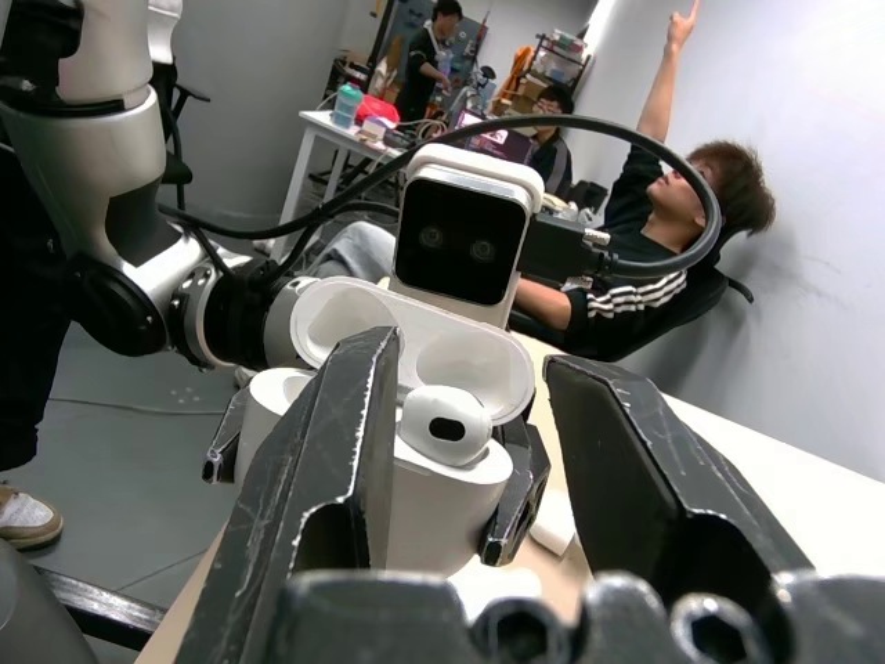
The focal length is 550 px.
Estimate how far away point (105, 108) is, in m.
0.241
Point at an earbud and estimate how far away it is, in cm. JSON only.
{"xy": [443, 425], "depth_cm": 11.9}
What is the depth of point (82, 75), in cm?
22.7
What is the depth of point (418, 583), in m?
0.048
